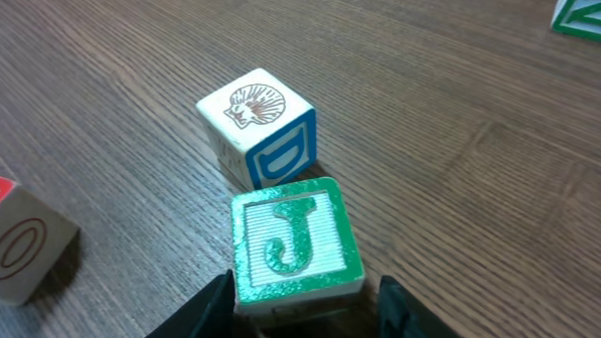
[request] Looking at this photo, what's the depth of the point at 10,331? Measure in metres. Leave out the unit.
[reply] 0.101
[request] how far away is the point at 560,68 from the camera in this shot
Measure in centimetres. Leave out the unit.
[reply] 15.9
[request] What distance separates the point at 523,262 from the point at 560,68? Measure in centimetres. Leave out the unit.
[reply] 11.2
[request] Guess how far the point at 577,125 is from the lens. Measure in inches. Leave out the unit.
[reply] 5.4
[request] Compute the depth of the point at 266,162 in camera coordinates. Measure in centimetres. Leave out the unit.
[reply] 11.1
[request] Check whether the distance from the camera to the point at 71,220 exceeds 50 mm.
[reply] yep
